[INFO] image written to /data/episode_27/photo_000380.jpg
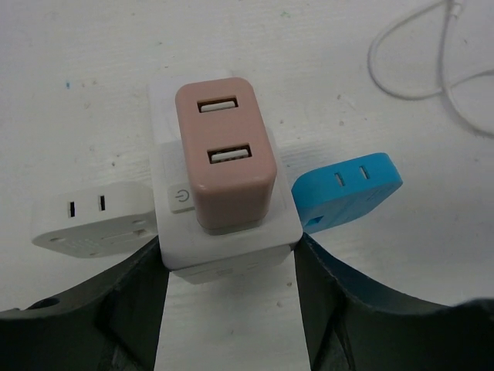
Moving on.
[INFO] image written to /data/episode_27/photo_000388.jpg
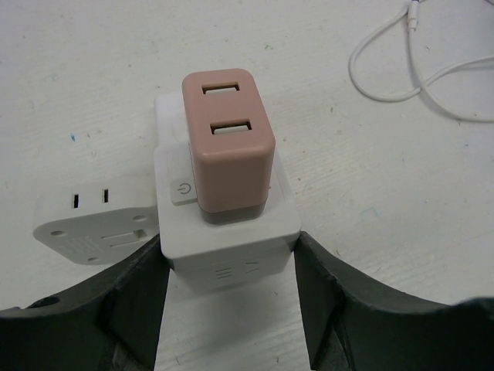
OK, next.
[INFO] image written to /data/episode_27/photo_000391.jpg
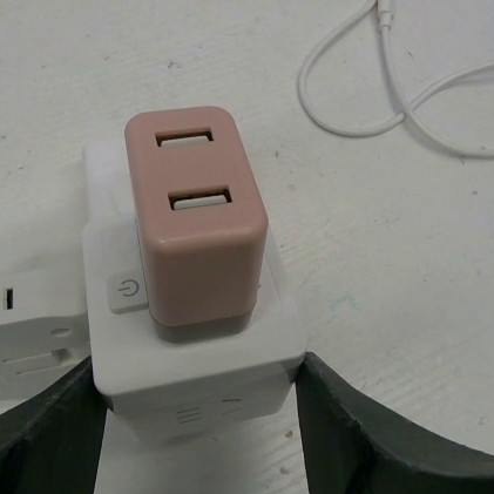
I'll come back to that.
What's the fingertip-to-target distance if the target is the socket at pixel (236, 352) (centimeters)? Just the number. 3.0
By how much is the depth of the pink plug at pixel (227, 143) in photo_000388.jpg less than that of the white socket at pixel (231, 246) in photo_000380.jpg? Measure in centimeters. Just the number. 3.0
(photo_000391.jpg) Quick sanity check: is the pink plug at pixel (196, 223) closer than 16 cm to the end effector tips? Yep.
